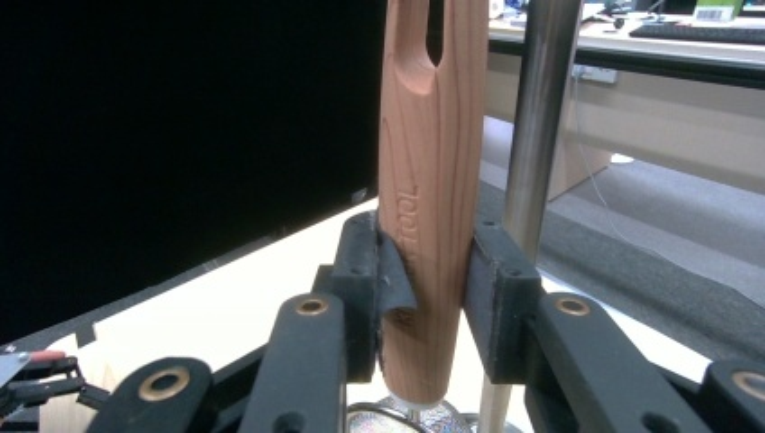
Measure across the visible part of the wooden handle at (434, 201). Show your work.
Physical span ~ 2.1 cm
Edge pixels: (380, 199), (474, 203)
Span in the image = sqrt((474 - 380)**2 + (203 - 199)**2) = 94 px
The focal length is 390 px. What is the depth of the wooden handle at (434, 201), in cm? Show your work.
Depth = focal length * physical span / span in the image = 390 * 2.1 / 94 = 8.7 cm
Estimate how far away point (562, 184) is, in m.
1.894
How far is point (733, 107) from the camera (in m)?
1.241
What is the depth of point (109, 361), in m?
0.484
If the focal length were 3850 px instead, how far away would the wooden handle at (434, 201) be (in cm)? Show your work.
Depth = focal length * physical span / span in the image = 3850 * 2.1 / 94 = 86.0 cm
